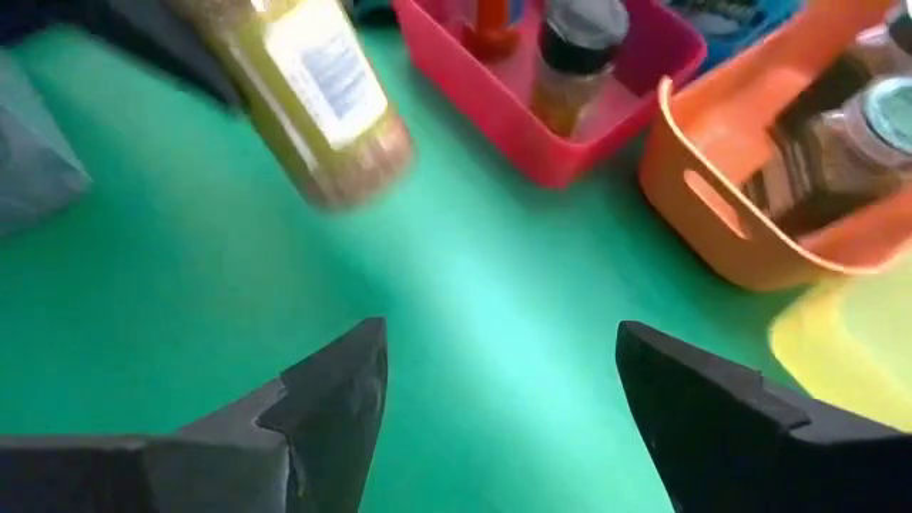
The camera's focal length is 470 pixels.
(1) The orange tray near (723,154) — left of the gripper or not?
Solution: No.
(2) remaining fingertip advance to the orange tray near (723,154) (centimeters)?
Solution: 24.0 cm.
